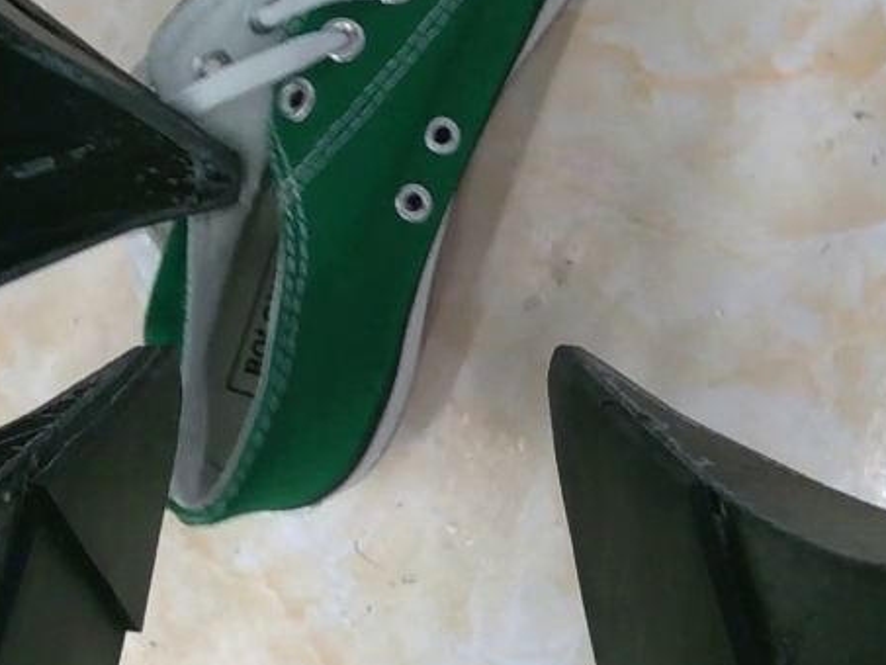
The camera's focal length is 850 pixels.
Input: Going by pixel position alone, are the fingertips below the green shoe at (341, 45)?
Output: yes
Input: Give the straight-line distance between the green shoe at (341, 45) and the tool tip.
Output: 8 centimeters
